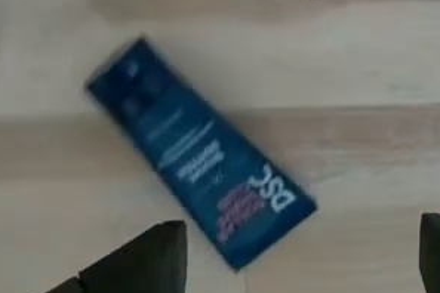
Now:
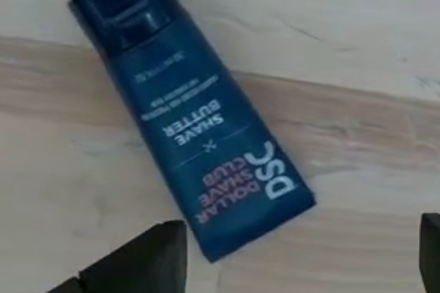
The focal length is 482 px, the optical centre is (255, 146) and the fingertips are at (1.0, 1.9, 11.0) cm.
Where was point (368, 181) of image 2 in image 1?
[358, 181]
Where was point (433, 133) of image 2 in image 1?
[409, 131]
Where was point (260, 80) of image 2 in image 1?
[251, 114]
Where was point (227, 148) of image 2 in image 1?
[232, 177]
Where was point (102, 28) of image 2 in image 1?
[114, 101]
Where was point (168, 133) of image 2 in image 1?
[182, 176]
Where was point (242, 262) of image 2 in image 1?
[261, 267]
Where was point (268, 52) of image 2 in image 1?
[254, 89]
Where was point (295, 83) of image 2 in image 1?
[281, 111]
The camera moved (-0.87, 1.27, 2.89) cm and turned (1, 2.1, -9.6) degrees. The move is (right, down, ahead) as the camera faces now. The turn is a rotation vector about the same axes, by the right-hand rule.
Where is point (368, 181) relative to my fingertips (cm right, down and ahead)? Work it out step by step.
Match in image 1: (358, 181)
Lens distortion: small
Without the rotation = (358, 181) rotated by (-1, -2.1, 9.6) degrees = (332, 204)
Disparity in x = 332 − 368 = -36 px
Pixels from centre = 332 − 255 = 77 px
Depth = (focal length × move right − pixels from centre × move ahead) / disparity = (482 × (-0.87) − 77 × 2.89) / (-36) = (-419.34 − 222.53) / (-36) = -641.87 / (-36) = 17.8 cm
Right of the camera = (x − centre x) × depth / focal length = (368 − 255) × 17.8 / 482 = 4.2 cm
Down from the camera = (y − centre y) × depth / focal length = (181 − 146) × 17.8 / 482 = 1.3 cm
Offset = (right, down, depth) − fingertips = (4.2, 1.3, 17.8) − (1.0, 1.9, 11.0) = (3.2, -0.6, 6.8) cm
Is that point where the fingertips would close? no
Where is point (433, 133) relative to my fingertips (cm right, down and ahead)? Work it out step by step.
Match in image 1: (409, 131)
Lens distortion: small
Without the rotation = (409, 131) rotated by (-1, -2.1, 9.6) degrees = (389, 164)
Disparity in x = 389 − 433 = -44 px
Pixels from centre = 389 − 255 = 134 px
Depth = (focal length × move right − pixels from centre × move ahead) / disparity = (482 × (-0.87) − 134 × 2.89) / (-44) = (-419.34 − 387.26) / (-44) = -806.6 / (-44) = 18.3 cm
Right of the camera = (x − centre x) × depth / focal length = (433 − 255) × 18.3 / 482 = 6.8 cm
Down from the camera = (y − centre y) × depth / focal length = (133 − 146) × 18.3 / 482 = -0.5 cm
Offset = (right, down, depth) − fingertips = (6.8, -0.5, 18.3) − (1.0, 1.9, 11.0) = (5.8, -2.4, 7.3) cm
Is that point where the fingertips would close? no
